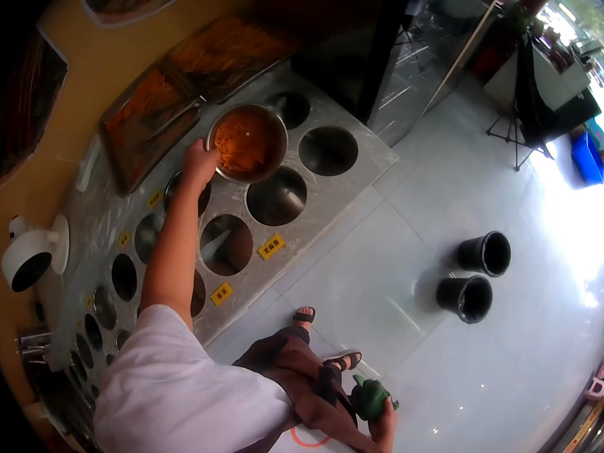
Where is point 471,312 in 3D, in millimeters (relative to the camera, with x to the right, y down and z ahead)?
(857, 445, 903)

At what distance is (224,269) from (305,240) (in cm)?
30.3

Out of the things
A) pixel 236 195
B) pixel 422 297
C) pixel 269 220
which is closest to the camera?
pixel 236 195

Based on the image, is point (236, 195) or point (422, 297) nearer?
point (236, 195)

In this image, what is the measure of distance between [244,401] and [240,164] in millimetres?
452

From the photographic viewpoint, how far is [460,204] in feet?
4.01

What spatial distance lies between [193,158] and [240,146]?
136mm

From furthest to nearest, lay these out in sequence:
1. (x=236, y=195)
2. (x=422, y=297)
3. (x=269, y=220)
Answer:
1. (x=422, y=297)
2. (x=269, y=220)
3. (x=236, y=195)

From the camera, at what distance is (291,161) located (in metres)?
0.56

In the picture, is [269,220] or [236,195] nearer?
[236,195]

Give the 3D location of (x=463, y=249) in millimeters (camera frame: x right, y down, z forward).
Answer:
(943, 135, 1133)

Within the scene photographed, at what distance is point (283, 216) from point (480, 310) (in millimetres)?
1101

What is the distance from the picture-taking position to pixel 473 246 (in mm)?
1045

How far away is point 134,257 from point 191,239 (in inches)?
13.75

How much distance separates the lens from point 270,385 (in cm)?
21.6

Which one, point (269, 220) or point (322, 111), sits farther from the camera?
point (269, 220)

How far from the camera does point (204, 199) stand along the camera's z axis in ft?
1.83

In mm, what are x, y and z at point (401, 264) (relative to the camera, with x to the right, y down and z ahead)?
(553, 213, 1208)

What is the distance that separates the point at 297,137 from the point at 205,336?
54.9cm

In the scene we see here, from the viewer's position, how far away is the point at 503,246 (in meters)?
0.92

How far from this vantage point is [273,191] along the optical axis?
2.542 feet

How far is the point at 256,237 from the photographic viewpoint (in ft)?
1.74

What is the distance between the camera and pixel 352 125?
1.817 feet
